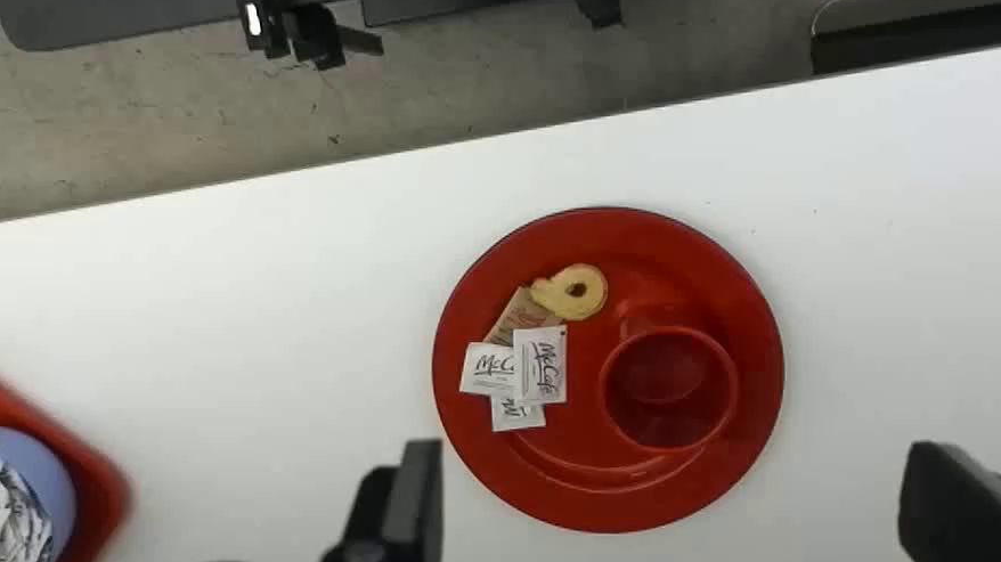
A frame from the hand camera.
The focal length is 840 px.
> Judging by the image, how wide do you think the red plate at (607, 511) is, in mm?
264
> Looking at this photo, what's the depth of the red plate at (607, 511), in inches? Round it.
26
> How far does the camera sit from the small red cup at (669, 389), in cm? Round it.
63
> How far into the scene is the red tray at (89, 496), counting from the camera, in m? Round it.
0.74
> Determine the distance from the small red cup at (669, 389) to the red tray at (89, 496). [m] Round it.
0.51
